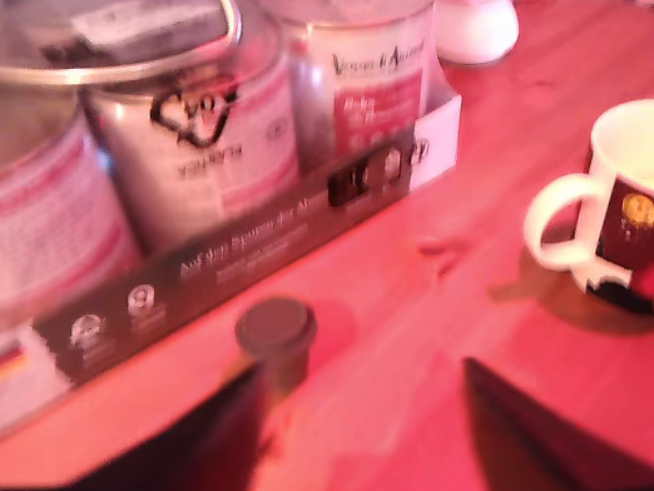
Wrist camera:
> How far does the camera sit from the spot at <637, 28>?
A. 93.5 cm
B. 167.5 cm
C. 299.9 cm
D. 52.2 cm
D
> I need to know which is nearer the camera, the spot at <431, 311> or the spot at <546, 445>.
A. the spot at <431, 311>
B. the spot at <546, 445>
B
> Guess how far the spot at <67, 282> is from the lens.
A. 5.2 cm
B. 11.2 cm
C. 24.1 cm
C
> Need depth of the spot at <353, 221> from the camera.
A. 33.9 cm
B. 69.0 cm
A
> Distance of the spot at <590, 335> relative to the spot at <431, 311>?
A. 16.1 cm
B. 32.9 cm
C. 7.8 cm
C
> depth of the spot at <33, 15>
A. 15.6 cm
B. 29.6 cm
B
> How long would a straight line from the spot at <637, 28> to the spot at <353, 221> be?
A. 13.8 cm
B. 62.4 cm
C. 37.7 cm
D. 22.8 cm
C
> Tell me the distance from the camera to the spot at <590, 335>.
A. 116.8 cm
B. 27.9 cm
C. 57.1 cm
B
